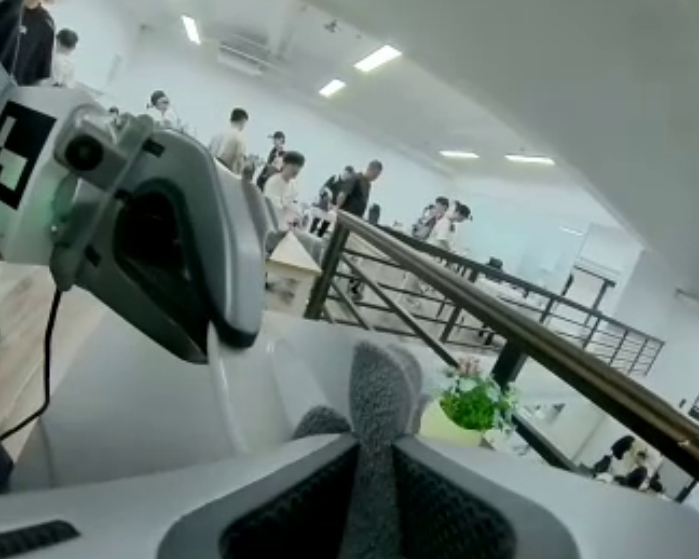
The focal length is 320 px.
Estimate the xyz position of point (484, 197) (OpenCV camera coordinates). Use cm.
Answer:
(260.3, -161.0, 591.9)

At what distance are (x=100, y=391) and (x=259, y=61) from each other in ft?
23.02

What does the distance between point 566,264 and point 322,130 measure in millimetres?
5206

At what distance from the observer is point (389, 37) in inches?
69.51

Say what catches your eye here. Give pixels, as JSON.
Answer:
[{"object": "grey-purple cloth", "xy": [382, 432]}]

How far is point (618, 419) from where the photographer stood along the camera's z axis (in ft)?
1.60

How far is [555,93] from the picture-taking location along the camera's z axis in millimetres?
2068

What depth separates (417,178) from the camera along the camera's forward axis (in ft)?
20.67

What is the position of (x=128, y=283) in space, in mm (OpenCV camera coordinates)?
(-107, 2, 144)

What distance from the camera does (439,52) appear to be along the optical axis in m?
1.82

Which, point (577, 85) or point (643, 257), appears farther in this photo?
point (643, 257)

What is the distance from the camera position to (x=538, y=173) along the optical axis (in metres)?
5.13

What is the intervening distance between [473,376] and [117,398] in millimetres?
600

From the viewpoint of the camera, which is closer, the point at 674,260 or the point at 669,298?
the point at 674,260

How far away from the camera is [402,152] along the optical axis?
6.24m

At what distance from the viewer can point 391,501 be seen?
3.77 inches

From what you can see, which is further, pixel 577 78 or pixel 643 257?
pixel 643 257

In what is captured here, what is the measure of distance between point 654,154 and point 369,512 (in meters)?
4.22
